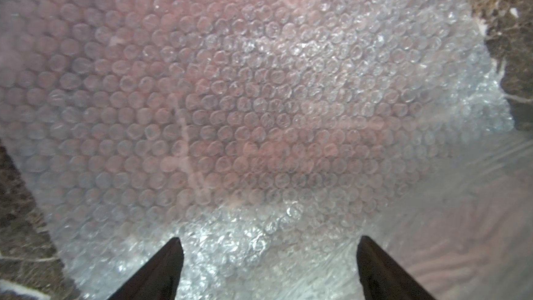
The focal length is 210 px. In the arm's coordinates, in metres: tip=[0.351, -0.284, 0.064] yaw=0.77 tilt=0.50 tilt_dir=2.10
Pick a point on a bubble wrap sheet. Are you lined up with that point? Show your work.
Bubble wrap sheet: at (218, 100)
Spot straight below the gripper: (260, 211)
Gap right in the picture ≈ -0.028 m
Gap up in the picture ≈ 0.069 m
Picture right, in the arm's axes = (cos(yaw), sin(yaw)) = (cos(0.77), sin(0.77)) = (0.718, 0.696)
Picture up, in the arm's axes = (-sin(yaw), cos(yaw)) = (-0.696, 0.718)
Move = gap right * picture right + gap up * picture up = -0.028 * (0.718, 0.696) + 0.069 * (-0.696, 0.718) = (-0.068, 0.030) m
New position = tip + move = (0.351, -0.284) + (-0.068, 0.030) = (0.283, -0.254) m
Distance to move = sqrt((-0.068)^2 + 0.030^2) = 0.074 m
Lined up (within 0.02 m)? 0.074 >= 0.02, so no
